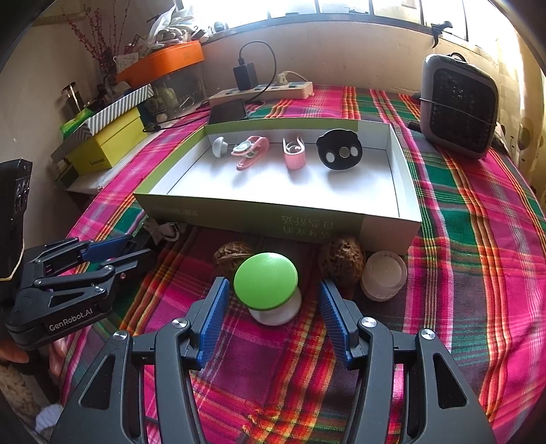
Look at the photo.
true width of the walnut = 27 mm
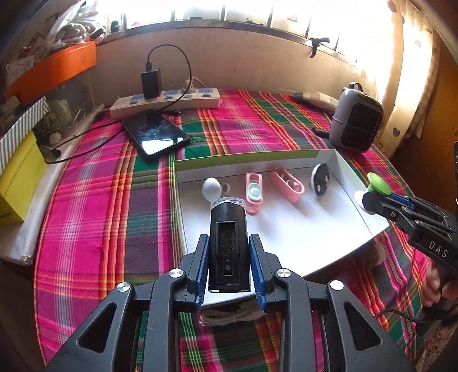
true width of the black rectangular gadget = 24 mm
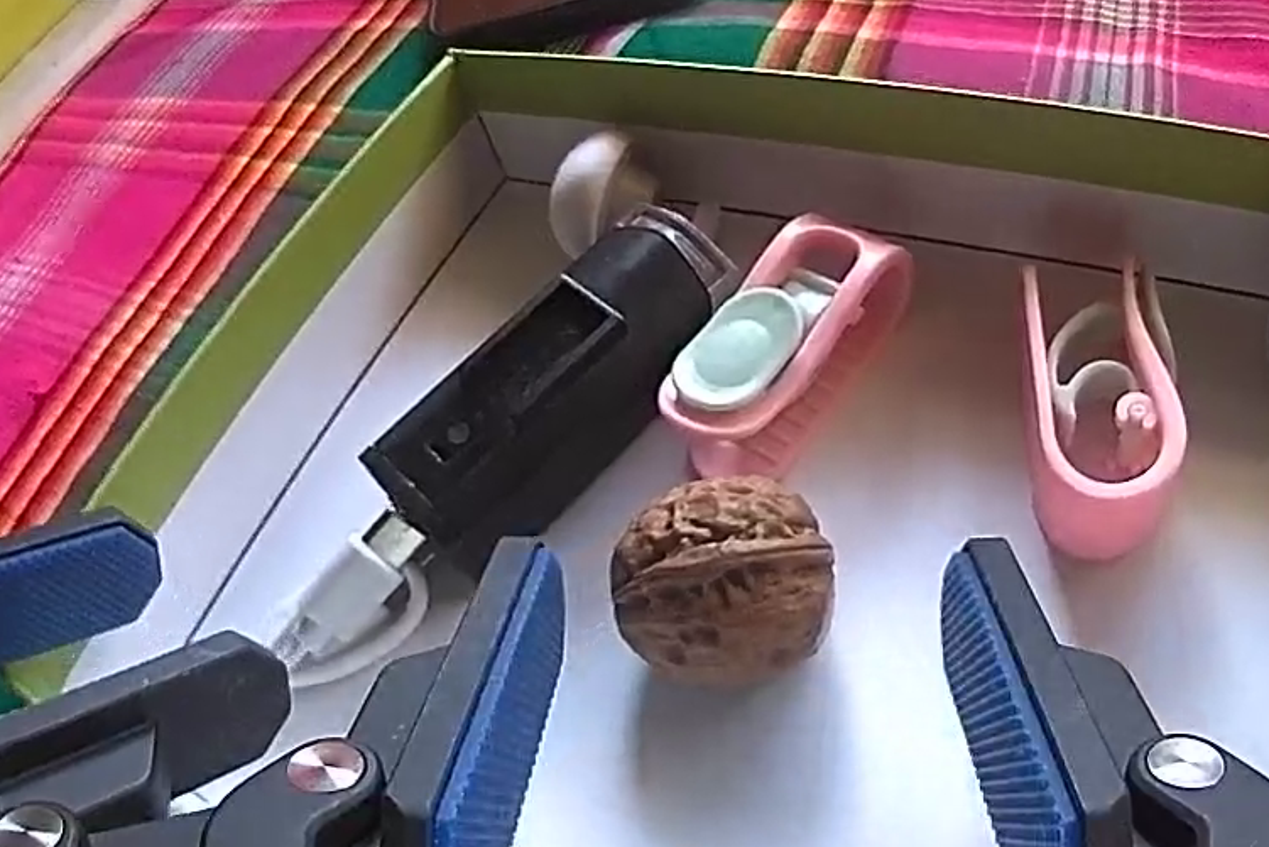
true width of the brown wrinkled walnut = 29 mm
